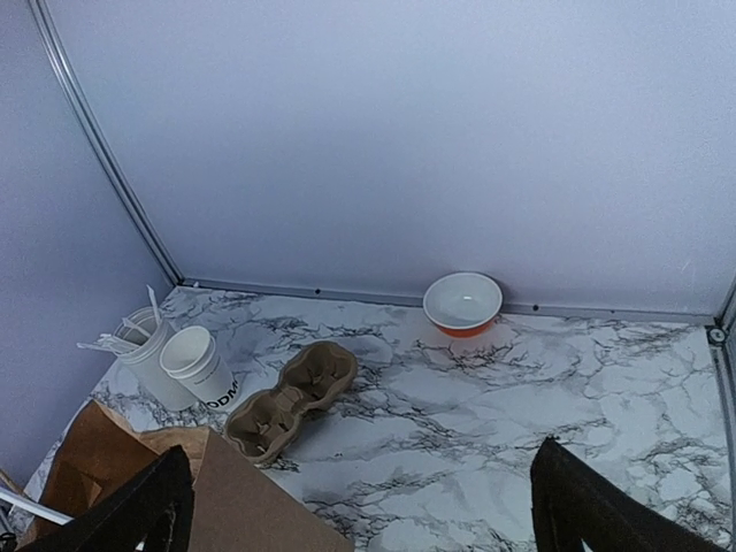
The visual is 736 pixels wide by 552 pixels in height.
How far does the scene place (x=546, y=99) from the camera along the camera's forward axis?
40.1cm

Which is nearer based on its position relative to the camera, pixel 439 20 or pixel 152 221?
pixel 439 20

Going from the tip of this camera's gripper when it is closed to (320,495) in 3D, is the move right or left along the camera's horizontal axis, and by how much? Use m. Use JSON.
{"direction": "left", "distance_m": 0.050}

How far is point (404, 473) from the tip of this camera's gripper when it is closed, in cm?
40.5

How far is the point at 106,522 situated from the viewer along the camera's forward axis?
5.5 cm

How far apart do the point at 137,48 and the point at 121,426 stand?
2.136ft

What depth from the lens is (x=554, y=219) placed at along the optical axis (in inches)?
19.61

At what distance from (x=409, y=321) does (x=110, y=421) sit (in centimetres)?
48.9

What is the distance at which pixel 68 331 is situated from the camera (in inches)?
27.75

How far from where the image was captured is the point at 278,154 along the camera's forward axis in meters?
0.608

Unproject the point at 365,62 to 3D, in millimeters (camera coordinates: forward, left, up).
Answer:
(458, -8, 268)

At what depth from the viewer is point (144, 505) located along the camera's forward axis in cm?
6.8

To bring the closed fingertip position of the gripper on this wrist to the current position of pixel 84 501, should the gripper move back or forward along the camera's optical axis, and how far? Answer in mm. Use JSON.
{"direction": "forward", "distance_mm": 113}

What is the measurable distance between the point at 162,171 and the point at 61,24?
1.414ft

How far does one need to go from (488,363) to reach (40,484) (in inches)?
33.62

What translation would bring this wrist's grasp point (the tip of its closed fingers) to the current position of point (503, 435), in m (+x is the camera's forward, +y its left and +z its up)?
(0.351, -0.179, -0.151)

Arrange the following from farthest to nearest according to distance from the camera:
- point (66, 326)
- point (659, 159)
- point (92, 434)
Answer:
1. point (66, 326)
2. point (659, 159)
3. point (92, 434)

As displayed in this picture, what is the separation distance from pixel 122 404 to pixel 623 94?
0.946 metres

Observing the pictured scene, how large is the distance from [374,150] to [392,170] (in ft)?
0.130

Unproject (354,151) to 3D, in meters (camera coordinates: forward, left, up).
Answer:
(0.553, 0.006, 0.174)

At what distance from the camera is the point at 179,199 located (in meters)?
0.772

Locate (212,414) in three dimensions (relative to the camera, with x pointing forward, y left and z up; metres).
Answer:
(0.589, 0.239, -0.231)

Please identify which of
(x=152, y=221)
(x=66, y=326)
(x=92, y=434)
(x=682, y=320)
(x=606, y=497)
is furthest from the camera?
(x=152, y=221)

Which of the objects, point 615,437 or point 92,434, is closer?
point 92,434

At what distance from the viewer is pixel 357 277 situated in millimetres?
721

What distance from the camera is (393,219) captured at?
607 mm

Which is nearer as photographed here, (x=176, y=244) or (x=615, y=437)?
(x=615, y=437)
